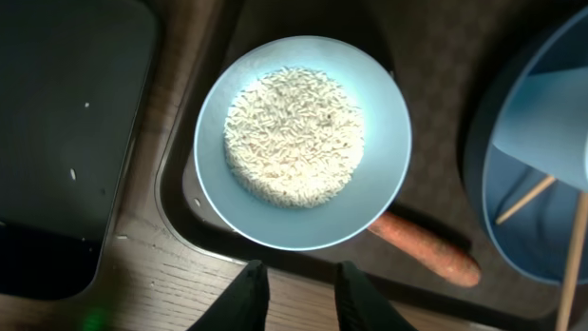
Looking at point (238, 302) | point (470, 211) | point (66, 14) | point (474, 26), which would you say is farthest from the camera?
point (470, 211)

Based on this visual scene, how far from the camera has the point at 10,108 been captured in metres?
0.182

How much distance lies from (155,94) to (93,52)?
39 millimetres

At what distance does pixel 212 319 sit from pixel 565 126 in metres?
0.191

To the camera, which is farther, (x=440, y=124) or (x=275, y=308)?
(x=275, y=308)

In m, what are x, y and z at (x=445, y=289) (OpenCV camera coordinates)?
(0.136, 0.111, 0.272)

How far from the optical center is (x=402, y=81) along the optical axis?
211mm

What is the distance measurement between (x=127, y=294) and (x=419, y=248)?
0.219 m

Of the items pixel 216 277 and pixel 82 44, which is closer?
pixel 82 44

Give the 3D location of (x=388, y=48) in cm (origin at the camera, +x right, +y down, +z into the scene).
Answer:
(6.3, -7.8, 20.3)

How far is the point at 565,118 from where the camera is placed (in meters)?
0.157

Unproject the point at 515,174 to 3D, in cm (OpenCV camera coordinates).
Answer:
(17.8, 0.7, 24.4)

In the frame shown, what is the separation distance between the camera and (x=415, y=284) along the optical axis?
0.265 meters

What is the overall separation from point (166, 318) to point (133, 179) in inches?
4.55

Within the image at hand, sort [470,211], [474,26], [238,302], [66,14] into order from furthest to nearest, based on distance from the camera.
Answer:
1. [470,211]
2. [474,26]
3. [66,14]
4. [238,302]

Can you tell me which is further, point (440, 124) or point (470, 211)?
point (470, 211)

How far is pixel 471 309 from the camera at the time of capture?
0.282 metres

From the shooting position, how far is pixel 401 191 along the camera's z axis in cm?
23.5

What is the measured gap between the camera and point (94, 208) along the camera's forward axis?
0.206m

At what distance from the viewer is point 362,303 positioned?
0.067 m

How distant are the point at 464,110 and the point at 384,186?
9.6 centimetres

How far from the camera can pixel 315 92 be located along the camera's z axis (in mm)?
195

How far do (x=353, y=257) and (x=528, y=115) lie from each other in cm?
15.3
